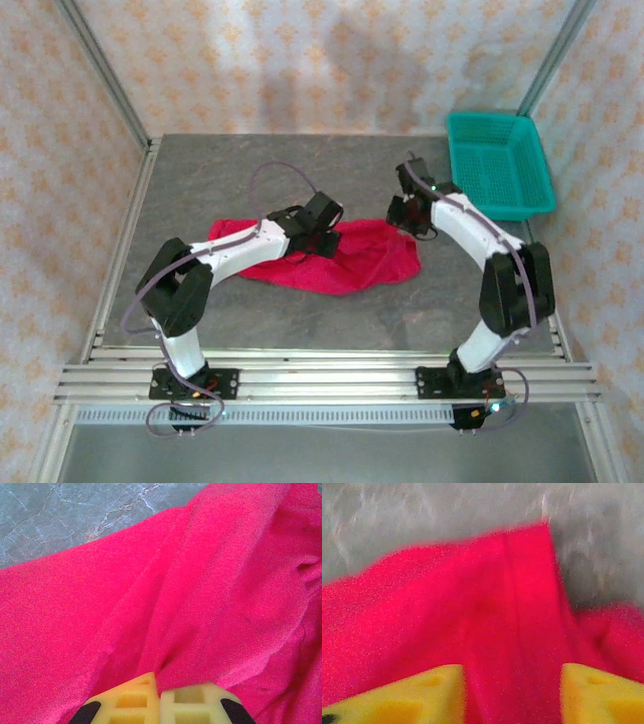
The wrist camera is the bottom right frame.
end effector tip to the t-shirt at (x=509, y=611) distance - 8 cm
